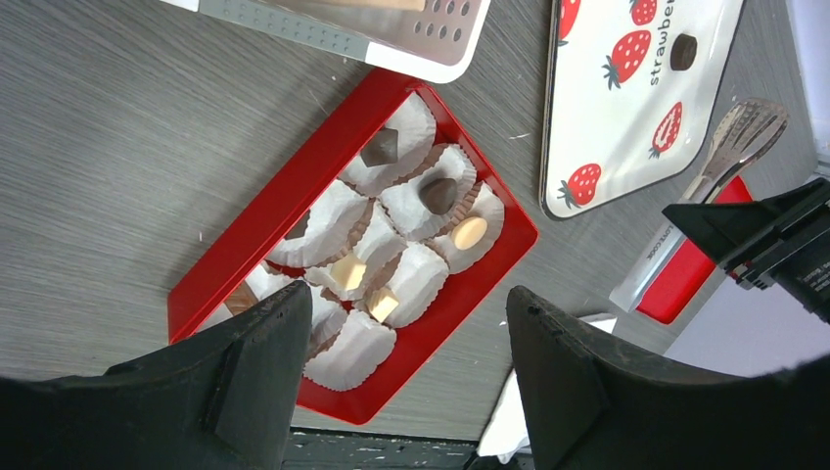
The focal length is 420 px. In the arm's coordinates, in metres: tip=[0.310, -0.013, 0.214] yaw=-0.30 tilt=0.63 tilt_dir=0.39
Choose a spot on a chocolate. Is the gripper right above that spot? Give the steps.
Chocolate: at (437, 195)
Spot straight below the gripper: (276, 149)
Error right in the image: about 0.123 m
Error up in the image: about -0.053 m
Image right, in the arm's axes = (cos(yaw), sin(yaw)) = (cos(-0.30), sin(-0.30)) = (0.955, -0.296)
Image up, in the arm's axes = (-sin(yaw), cos(yaw)) = (0.296, 0.955)
Move = error right * image right + error up * image up = 0.123 * (0.955, -0.296) + (-0.053) * (0.296, 0.955) = (0.102, -0.087) m
New position = tip + move = (0.310, -0.013) + (0.102, -0.087) = (0.412, -0.100) m
Length of the move = sqrt(0.102^2 + (-0.087)^2) = 0.134 m
Lined up (within 0.02 m)? 0.134 >= 0.02, so no
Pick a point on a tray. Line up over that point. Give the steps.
Tray: at (629, 107)
Spot straight below the gripper: (276, 149)
Error right in the image: about 0.372 m
Error up in the image: about -0.002 m
Image right, in the arm's axes = (cos(yaw), sin(yaw)) = (cos(-0.30), sin(-0.30)) = (0.955, -0.296)
Image up, in the arm's axes = (-sin(yaw), cos(yaw)) = (0.296, 0.955)
Move = error right * image right + error up * image up = 0.372 * (0.955, -0.296) + (-0.002) * (0.296, 0.955) = (0.355, -0.112) m
New position = tip + move = (0.310, -0.013) + (0.355, -0.112) = (0.665, -0.125) m
Length of the move = sqrt(0.355^2 + (-0.112)^2) = 0.372 m
Lined up already (within 0.02 m)? 0.372 >= 0.02, so no
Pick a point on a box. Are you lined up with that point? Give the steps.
Box: at (312, 168)
Spot straight below the gripper: (276, 149)
Error right in the image: about 0.014 m
Error up in the image: about -0.006 m
Image right, in the arm's axes = (cos(yaw), sin(yaw)) = (cos(-0.30), sin(-0.30)) = (0.955, -0.296)
Image up, in the arm's axes = (-sin(yaw), cos(yaw)) = (0.296, 0.955)
Move = error right * image right + error up * image up = 0.014 * (0.955, -0.296) + (-0.006) * (0.296, 0.955) = (0.012, -0.010) m
New position = tip + move = (0.310, -0.013) + (0.012, -0.010) = (0.322, -0.023) m
Length of the move = sqrt(0.012^2 + (-0.010)^2) = 0.016 m
Lined up (within 0.02 m)? 0.016 < 0.02, so yes
